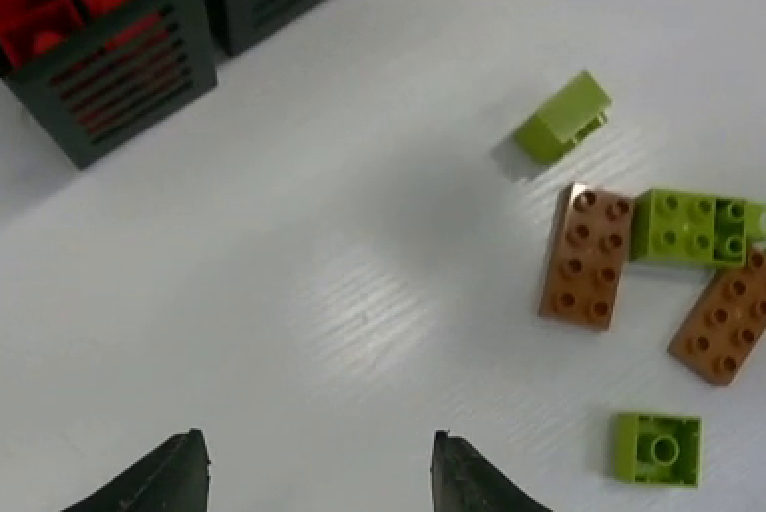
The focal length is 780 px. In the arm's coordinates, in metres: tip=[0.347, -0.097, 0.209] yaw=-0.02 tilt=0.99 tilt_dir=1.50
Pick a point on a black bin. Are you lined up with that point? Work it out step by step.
Black bin: at (138, 62)
Spot straight below the gripper: (306, 451)
Gap right in the image: about -0.062 m
Gap up in the image: about 0.143 m
Image right, in the arm's axes = (cos(yaw), sin(yaw)) = (cos(-0.02), sin(-0.02)) = (1.000, -0.020)
Image up, in the arm's axes = (-sin(yaw), cos(yaw)) = (0.020, 1.000)
Move = gap right * image right + gap up * image up = -0.062 * (1.000, -0.020) + 0.143 * (0.020, 1.000) = (-0.059, 0.144) m
New position = tip + move = (0.347, -0.097) + (-0.059, 0.144) = (0.288, 0.047) m
Length of the move = sqrt((-0.059)^2 + 0.144^2) = 0.156 m
Lined up (within 0.02 m)? 0.156 >= 0.02, so no
